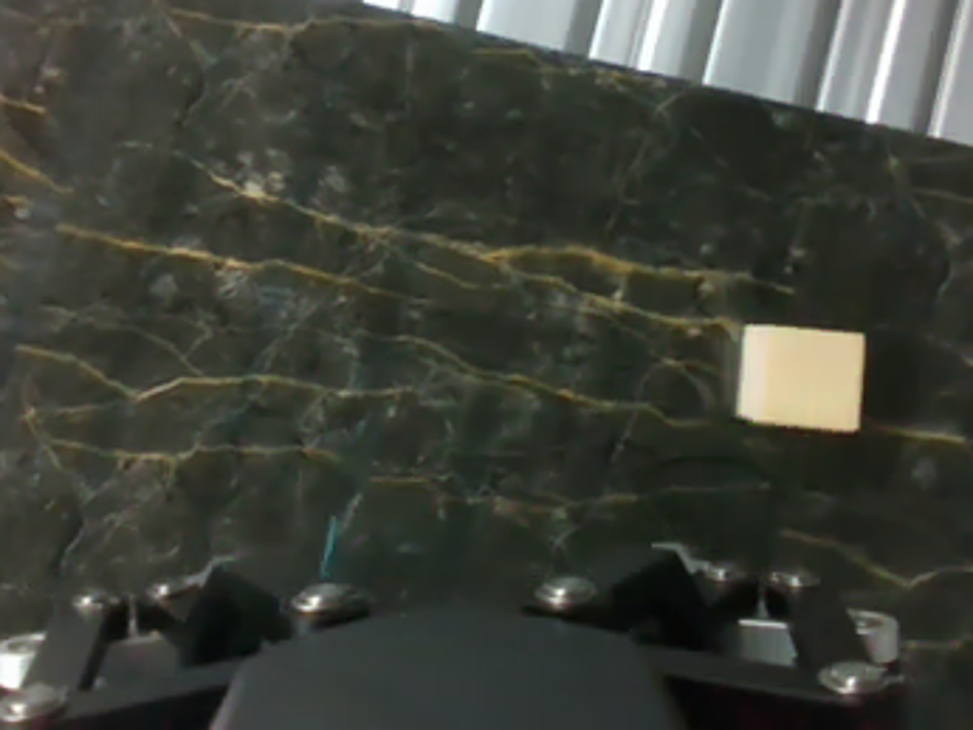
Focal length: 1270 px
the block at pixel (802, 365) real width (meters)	0.039
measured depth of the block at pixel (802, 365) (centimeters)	39.8
